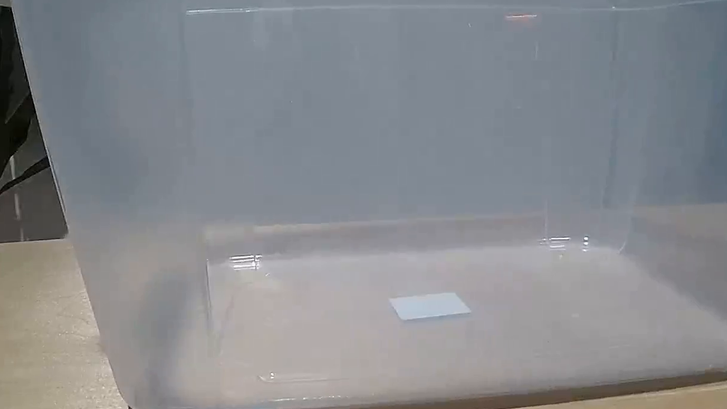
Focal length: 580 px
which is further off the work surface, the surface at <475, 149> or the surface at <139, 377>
The surface at <475, 149>

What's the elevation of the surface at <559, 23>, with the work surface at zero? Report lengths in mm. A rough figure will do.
Approx. 161 millimeters

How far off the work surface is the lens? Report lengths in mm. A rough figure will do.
Approx. 149 millimeters

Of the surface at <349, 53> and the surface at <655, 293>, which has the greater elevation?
The surface at <349, 53>

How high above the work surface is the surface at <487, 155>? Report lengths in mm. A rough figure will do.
Approx. 115 millimeters

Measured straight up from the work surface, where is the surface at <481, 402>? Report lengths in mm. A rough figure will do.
Approx. 0 millimeters

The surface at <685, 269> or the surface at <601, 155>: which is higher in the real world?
The surface at <601, 155>

